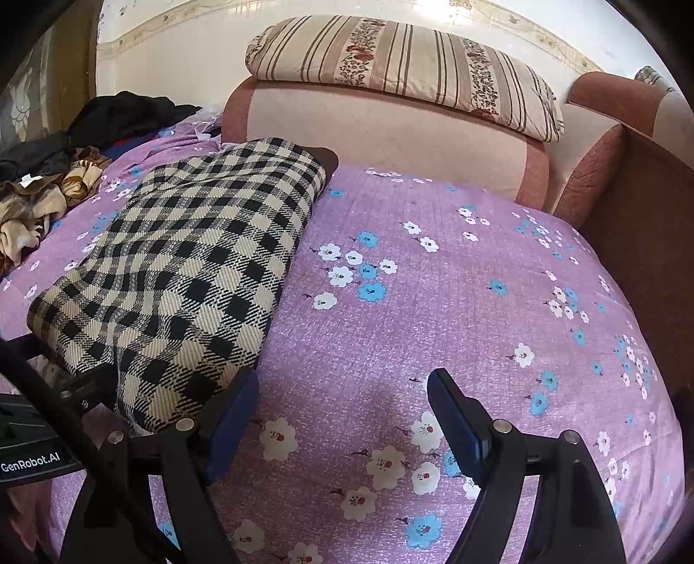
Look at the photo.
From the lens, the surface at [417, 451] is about 14cm away.
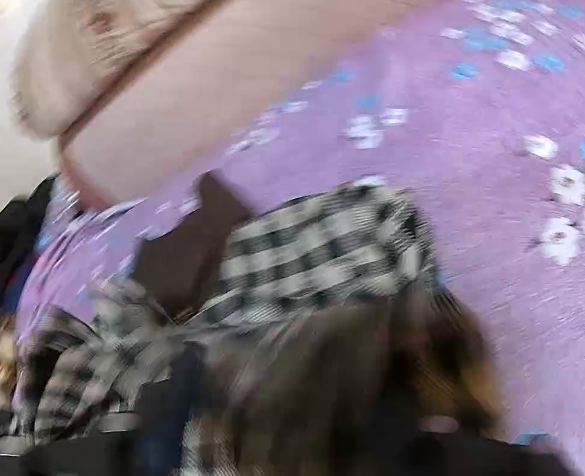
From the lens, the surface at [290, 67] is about 45cm away.
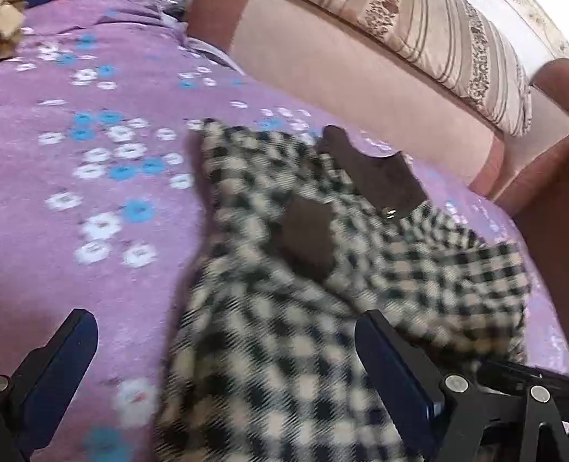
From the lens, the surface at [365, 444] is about 18cm away.
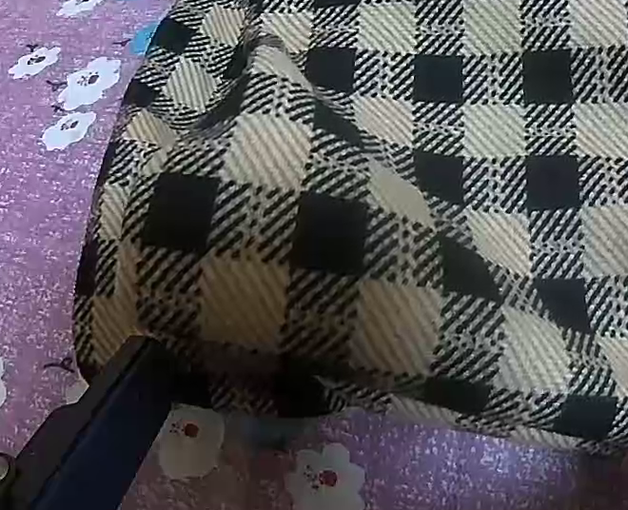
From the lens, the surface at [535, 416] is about 10cm away.
